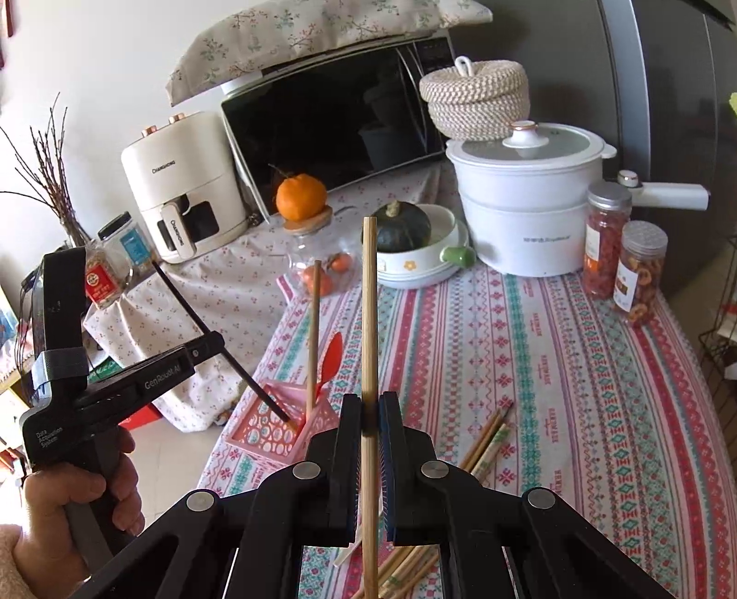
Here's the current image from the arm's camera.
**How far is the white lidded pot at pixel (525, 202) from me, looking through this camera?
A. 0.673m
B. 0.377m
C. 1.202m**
B.

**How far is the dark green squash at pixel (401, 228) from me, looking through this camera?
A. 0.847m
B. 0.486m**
B.

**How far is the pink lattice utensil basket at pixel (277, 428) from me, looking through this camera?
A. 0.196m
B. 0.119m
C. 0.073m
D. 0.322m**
D.

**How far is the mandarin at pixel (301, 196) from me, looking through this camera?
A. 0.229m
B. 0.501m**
B.

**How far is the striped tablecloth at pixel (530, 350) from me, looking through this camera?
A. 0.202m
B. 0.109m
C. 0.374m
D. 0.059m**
C.

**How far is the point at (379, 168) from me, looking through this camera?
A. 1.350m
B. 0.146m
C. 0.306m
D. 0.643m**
D.

